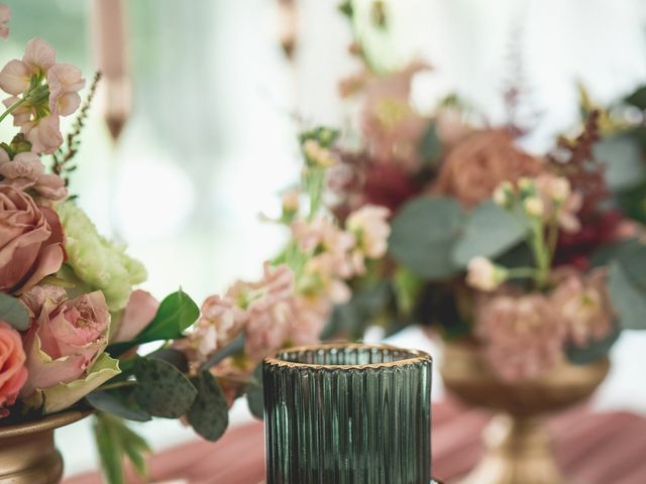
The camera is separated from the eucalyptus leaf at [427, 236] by 31.9 in.
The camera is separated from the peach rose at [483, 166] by 31.6 in.
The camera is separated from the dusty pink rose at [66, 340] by 20.2 in.
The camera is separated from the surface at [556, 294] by 30.8 in.
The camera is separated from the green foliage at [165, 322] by 22.7 in.
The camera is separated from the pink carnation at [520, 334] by 30.8 in.
